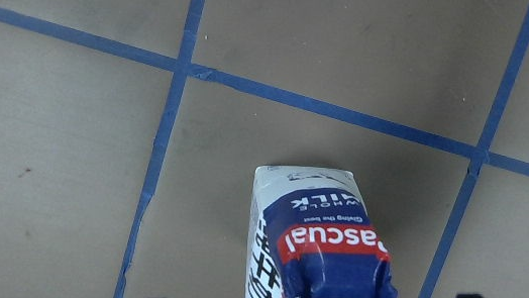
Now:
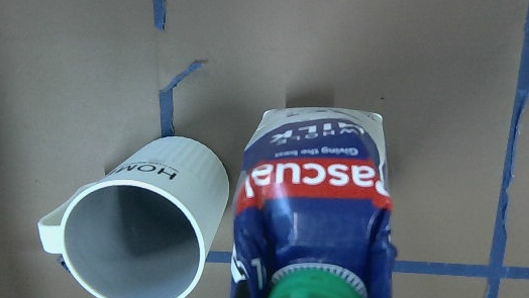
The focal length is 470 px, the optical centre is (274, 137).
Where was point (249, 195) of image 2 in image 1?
moved
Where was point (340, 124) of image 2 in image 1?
moved
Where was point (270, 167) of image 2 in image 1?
moved
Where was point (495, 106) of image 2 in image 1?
[122, 201]
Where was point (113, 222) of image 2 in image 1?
out of view
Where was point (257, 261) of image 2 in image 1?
moved
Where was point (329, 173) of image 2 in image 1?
moved
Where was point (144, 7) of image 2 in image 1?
out of view
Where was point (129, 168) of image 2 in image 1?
out of view
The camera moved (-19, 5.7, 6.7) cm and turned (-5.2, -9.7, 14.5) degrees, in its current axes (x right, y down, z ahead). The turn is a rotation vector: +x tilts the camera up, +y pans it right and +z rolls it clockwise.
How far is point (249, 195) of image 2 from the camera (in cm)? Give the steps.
Match in image 1: it moved, so can't triangulate
Estimated depth ≈ 14.4 cm
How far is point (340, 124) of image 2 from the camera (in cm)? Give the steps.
Match in image 1: it moved, so can't triangulate
Estimated depth ≈ 17.4 cm
